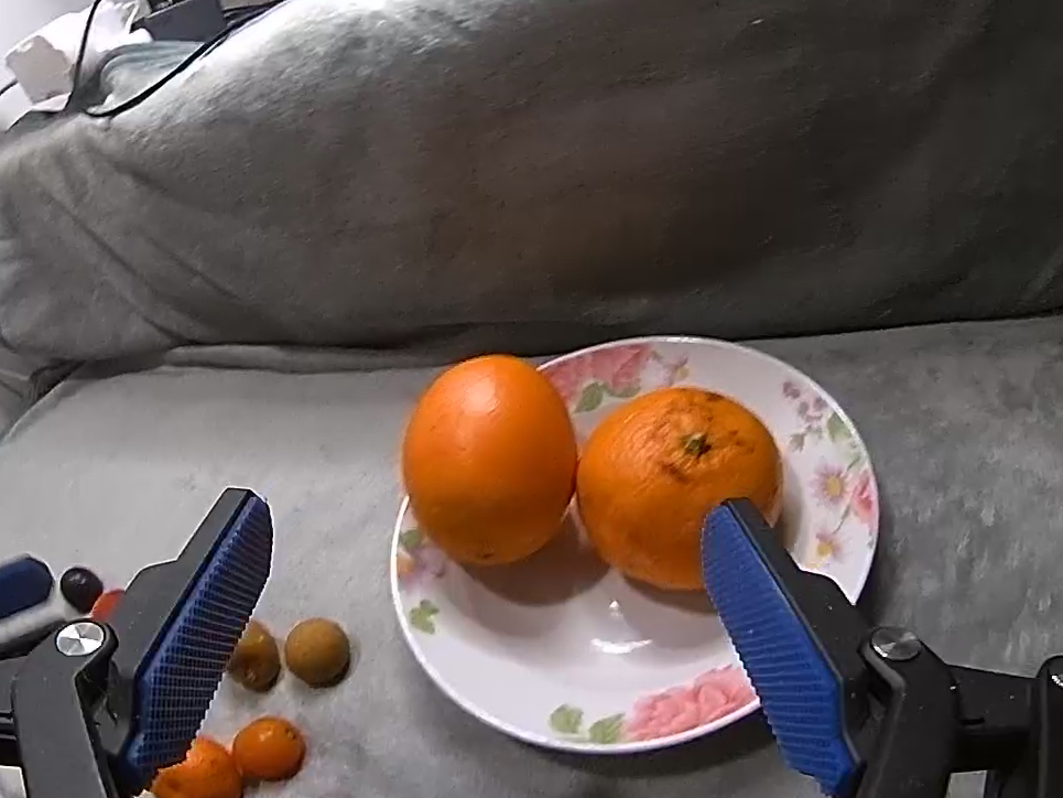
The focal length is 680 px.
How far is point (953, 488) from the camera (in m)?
0.22
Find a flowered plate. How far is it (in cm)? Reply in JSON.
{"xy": [560, 650], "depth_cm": 22.4}
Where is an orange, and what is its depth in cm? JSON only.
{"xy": [682, 452], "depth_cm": 20.9}
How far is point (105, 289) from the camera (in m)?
0.46
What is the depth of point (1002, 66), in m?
0.20
